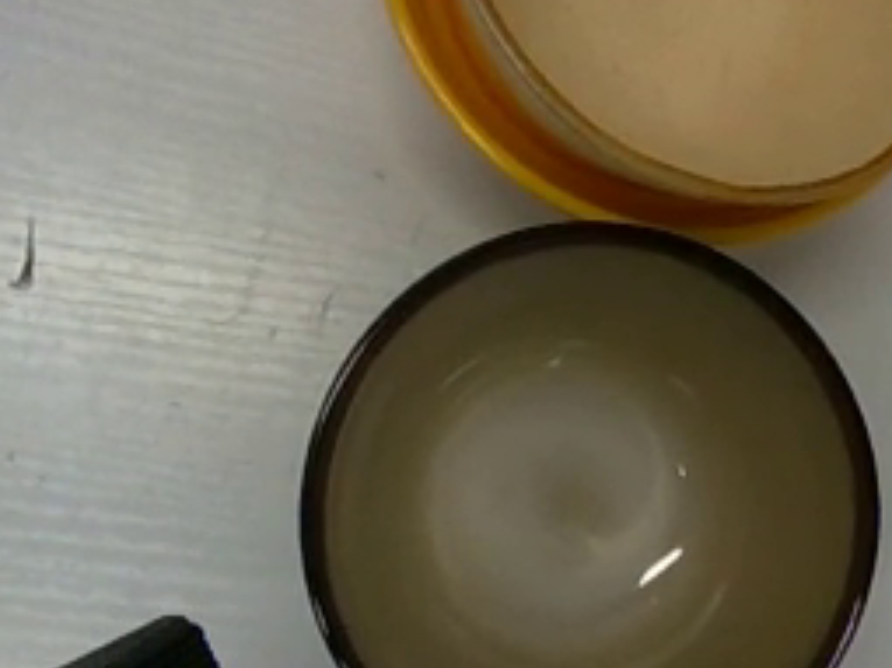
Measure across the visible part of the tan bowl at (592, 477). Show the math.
Real span ≈ 11.1 cm
Edge pixels: (302, 517), (876, 517)
Span in pixels = 876 - 302 = 574 px
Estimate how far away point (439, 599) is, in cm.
29.7
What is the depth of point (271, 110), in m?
0.30
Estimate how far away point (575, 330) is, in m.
0.29
